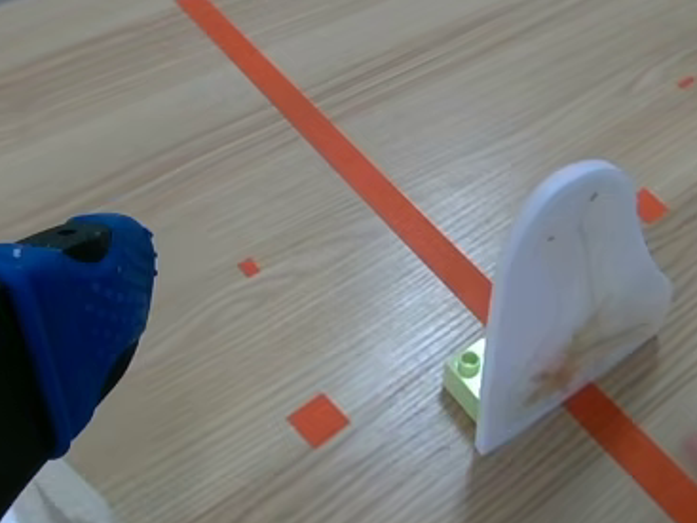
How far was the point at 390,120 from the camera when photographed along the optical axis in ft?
1.463

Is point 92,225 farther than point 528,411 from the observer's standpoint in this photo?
No

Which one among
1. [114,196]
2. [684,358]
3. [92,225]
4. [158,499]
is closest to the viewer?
[92,225]

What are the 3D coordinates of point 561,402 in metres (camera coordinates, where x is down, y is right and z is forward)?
(0.063, 0.095, 0.332)

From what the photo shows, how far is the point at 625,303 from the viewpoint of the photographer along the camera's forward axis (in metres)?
0.303

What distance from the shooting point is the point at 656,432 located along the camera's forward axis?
325 millimetres

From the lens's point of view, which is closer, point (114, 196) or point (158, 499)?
point (158, 499)

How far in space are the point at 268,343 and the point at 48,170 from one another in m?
0.172

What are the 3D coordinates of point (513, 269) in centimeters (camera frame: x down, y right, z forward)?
(0.2, 5.3, 23.8)

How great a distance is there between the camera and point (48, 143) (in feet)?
1.433

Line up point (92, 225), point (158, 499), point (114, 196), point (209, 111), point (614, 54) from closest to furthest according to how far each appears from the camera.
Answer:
point (92, 225) → point (158, 499) → point (114, 196) → point (209, 111) → point (614, 54)

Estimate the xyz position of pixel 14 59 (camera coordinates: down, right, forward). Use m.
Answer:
(-0.130, -0.214, 0.484)

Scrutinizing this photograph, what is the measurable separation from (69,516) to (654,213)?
31.6 cm

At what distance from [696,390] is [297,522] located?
187 mm

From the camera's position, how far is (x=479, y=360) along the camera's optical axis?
0.327m

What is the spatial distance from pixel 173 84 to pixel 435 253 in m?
0.205

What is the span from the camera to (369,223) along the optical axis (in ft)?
1.304

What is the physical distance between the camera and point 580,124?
445mm

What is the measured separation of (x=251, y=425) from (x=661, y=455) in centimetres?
17.8

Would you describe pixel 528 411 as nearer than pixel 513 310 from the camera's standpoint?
No

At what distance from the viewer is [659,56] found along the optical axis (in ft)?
1.594

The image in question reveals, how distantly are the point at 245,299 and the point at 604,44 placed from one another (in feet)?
1.003

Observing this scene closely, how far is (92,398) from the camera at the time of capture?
10.5cm
